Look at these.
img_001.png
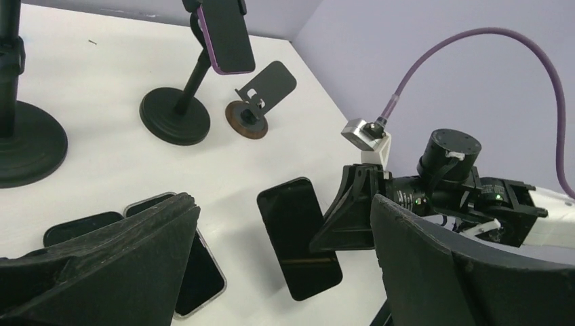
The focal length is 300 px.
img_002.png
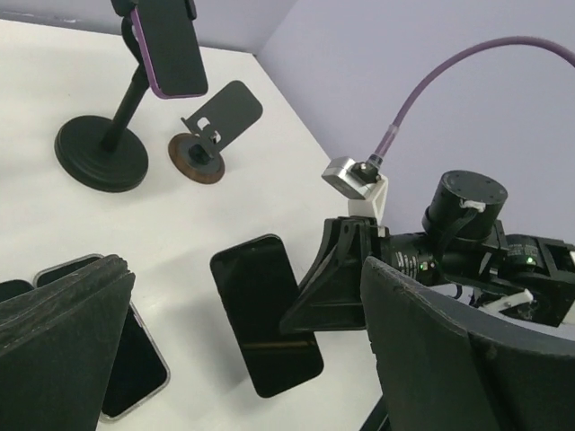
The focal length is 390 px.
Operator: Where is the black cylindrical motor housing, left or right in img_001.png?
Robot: right
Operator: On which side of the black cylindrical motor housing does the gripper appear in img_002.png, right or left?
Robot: left
